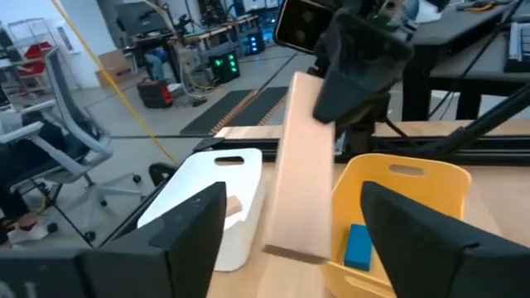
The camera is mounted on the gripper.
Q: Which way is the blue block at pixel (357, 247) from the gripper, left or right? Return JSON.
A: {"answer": "right"}
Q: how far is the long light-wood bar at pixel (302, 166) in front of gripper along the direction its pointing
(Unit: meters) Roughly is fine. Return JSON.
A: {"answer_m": 0.04}
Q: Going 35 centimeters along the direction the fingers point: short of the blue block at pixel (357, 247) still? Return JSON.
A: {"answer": false}
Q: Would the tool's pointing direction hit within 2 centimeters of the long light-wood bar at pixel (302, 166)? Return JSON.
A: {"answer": true}
